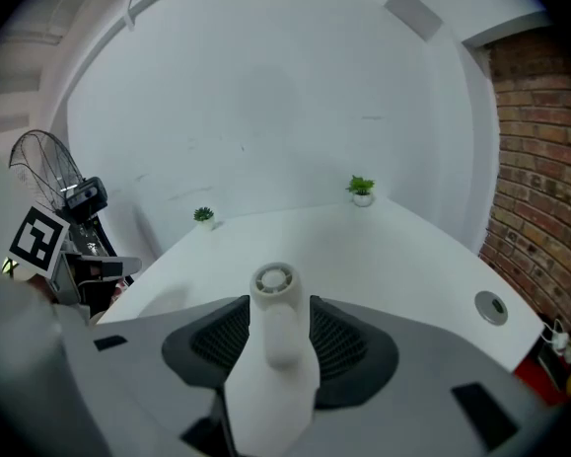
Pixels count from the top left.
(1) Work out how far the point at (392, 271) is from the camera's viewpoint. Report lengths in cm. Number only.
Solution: 21.8
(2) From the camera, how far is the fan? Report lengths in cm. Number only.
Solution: 18.6
